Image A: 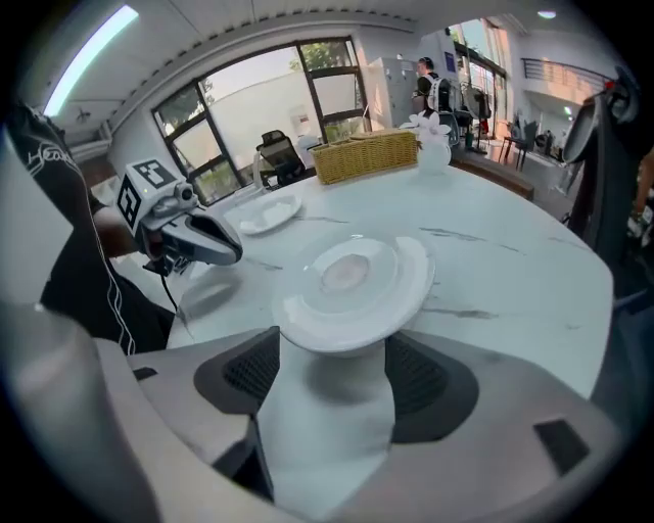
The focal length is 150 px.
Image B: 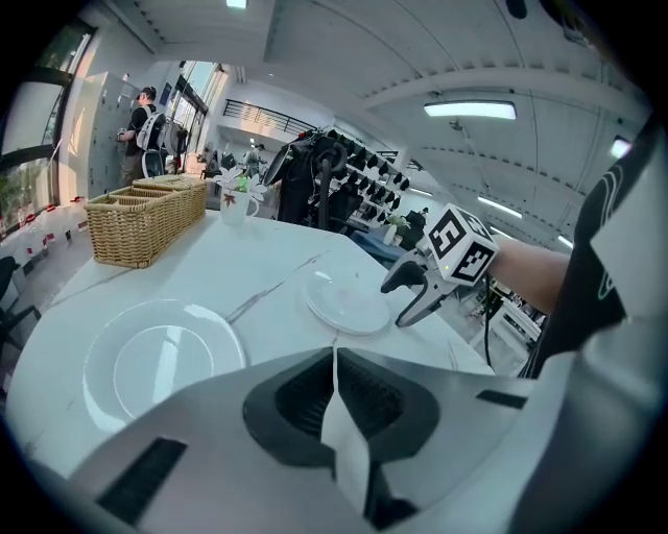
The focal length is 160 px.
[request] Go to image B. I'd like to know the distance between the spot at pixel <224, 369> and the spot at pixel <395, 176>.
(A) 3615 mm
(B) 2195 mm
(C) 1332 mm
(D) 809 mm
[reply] A
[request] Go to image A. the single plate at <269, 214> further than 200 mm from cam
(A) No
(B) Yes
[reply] B
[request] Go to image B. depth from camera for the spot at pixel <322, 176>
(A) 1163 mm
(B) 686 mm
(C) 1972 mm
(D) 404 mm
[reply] B
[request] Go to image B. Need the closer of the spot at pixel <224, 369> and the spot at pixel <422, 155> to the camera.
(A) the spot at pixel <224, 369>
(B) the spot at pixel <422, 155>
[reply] A
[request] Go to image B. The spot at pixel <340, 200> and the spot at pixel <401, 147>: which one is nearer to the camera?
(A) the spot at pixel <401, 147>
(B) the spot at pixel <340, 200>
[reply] B
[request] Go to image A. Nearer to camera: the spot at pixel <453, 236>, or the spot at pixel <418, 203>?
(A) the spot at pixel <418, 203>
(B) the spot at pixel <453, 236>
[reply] B
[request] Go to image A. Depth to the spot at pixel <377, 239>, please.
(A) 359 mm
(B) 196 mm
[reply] B
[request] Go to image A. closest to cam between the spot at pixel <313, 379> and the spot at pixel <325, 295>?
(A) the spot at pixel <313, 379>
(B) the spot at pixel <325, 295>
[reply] A
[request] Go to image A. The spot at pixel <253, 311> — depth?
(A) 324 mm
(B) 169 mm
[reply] B
